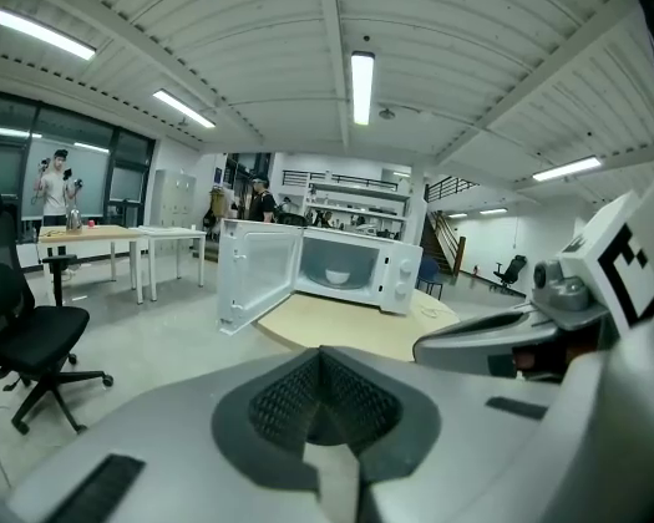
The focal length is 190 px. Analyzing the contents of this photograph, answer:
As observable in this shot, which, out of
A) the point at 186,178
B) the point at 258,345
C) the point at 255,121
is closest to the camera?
the point at 258,345

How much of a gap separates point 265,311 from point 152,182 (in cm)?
462.9

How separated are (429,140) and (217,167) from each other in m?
5.215

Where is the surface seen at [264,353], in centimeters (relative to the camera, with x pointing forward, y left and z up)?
(140.3, 49.6, -74.6)

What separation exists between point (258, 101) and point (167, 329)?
3.298 meters

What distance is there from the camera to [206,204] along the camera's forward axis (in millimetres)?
4507

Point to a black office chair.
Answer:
[20, 321]

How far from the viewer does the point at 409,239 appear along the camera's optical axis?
3.537 metres

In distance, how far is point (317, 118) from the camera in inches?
108.91

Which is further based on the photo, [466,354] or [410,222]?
[410,222]

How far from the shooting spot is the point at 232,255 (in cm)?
34.3

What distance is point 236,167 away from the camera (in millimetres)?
4860

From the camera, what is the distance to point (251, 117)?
2.773 metres

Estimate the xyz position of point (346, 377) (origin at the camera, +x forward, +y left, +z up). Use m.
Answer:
(0.087, -0.010, -0.058)

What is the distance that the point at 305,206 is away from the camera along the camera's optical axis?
3.294 metres

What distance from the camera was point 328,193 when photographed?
3.607 metres

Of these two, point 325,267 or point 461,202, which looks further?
point 461,202

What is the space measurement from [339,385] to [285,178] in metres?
5.438
